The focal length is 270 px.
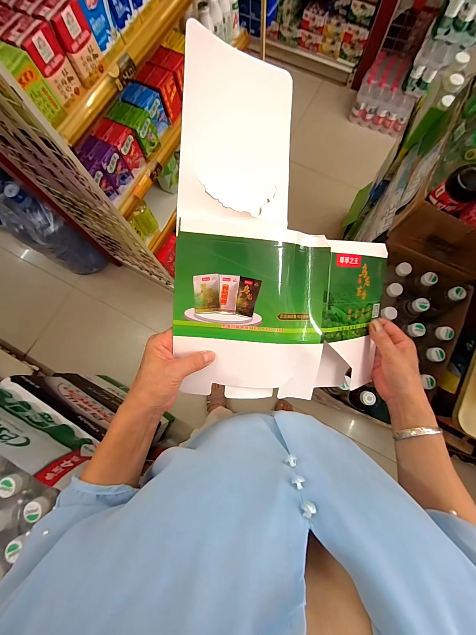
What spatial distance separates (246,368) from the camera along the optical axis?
0.348 meters

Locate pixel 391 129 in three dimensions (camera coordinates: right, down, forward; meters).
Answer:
(0.867, -1.062, 1.534)

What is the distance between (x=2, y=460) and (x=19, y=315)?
3.755ft

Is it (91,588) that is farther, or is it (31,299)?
(31,299)

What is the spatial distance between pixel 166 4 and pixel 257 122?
57.5 centimetres

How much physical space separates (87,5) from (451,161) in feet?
2.344

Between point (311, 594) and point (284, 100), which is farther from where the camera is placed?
point (284, 100)

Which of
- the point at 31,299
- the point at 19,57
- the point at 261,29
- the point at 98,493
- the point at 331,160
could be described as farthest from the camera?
the point at 331,160

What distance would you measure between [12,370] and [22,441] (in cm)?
85.4

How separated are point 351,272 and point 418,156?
591 millimetres

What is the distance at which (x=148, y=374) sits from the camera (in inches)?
11.83

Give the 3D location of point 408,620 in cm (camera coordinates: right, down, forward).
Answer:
(8.2, 14.6, 13.1)

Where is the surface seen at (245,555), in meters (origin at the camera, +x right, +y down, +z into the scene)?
(0.004, 0.132, 0.150)

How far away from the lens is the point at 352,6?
1.329m

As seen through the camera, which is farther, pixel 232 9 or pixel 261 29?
pixel 261 29

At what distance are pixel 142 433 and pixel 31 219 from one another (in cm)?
109.9

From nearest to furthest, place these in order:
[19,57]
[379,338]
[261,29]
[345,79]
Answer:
[379,338]
[19,57]
[261,29]
[345,79]

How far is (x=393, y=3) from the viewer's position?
124.8 cm

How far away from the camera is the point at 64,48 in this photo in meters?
0.479

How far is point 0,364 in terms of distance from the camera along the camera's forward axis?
119.3 cm

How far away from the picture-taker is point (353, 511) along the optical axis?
175 mm

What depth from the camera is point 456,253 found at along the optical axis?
1.945 feet

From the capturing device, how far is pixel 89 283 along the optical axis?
1436 millimetres
